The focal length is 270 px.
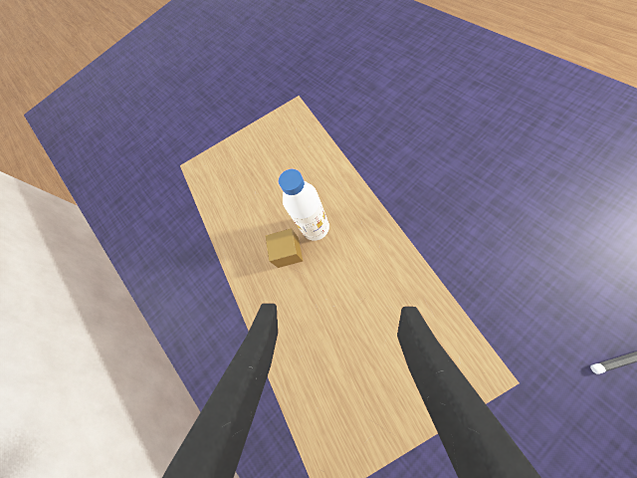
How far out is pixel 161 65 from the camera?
72.0 cm

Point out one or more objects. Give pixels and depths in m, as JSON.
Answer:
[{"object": "bottle", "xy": [304, 205], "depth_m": 0.360}, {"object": "pencil", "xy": [614, 362], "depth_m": 0.333}, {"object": "cube", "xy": [284, 248], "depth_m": 0.427}]

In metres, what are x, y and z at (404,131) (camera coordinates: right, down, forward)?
(0.161, -0.200, 0.511)

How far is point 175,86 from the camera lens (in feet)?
2.231

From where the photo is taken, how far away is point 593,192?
0.413 m

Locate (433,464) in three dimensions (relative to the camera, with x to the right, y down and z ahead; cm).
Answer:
(14.3, 28.1, 34.0)

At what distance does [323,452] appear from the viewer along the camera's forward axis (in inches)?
14.36

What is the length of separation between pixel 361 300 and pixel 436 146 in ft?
0.998

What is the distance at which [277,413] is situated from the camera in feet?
1.286

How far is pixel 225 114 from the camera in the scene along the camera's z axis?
2.017ft

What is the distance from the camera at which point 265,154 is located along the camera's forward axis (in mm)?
553

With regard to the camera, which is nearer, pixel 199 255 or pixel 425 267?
pixel 425 267

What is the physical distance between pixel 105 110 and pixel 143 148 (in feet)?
0.679

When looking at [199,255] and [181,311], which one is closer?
[181,311]

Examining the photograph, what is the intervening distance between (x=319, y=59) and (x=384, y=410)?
691 mm

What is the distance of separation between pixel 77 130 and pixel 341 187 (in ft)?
2.325

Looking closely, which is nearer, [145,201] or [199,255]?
[199,255]

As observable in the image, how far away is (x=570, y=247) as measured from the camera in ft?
1.291
